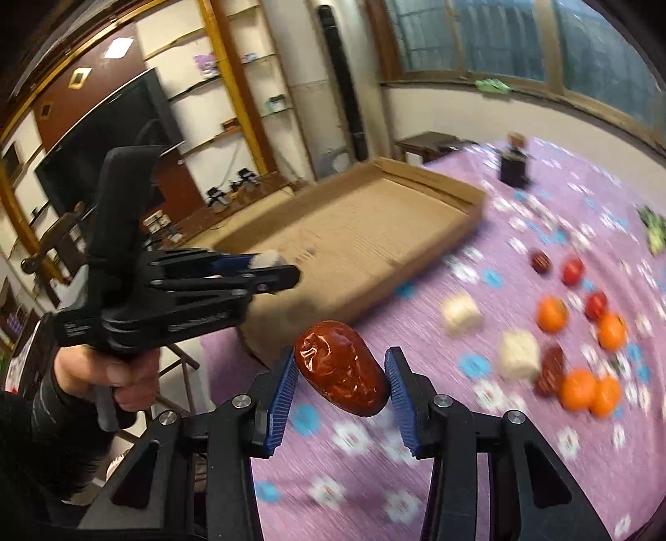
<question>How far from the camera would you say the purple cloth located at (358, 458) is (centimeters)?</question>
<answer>Depth: 13.9 cm.</answer>
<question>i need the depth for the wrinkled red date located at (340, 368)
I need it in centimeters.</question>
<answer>9.8 cm from the camera.</answer>
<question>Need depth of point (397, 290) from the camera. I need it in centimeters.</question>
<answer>Roughly 24.5 cm.</answer>
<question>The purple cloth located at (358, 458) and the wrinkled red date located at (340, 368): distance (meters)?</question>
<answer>About 0.098 m, straight-line.</answer>
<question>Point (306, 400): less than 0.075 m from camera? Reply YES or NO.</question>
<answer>NO</answer>
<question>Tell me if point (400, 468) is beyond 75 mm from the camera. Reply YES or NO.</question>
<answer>YES</answer>
